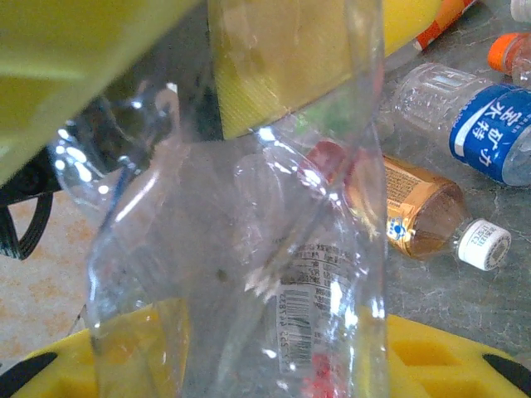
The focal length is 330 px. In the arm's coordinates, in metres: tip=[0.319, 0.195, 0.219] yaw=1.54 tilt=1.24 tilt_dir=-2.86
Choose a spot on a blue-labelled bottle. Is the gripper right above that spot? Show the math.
Blue-labelled bottle: at (478, 118)
Where the gripper would land: (477, 388)
Offset right in the image ~ 0.075 m
Offset up in the image ~ 0.149 m
Image right, in the arm's axes = (cos(yaw), sin(yaw)) = (cos(1.54), sin(1.54)) = (0.031, 1.000)
Image up, in the arm's axes = (-sin(yaw), cos(yaw)) = (-1.000, 0.031)
Move = offset right * image right + offset up * image up = 0.075 * (0.031, 1.000) + 0.149 * (-1.000, 0.031) = (-0.147, 0.080) m
Target = tip + move = (0.319, 0.195) + (-0.147, 0.080) = (0.172, 0.275) m
Distance to move = sqrt((-0.147)**2 + 0.080**2) = 0.167 m
Lined up (within 0.02 m)? 0.167 >= 0.02, so no
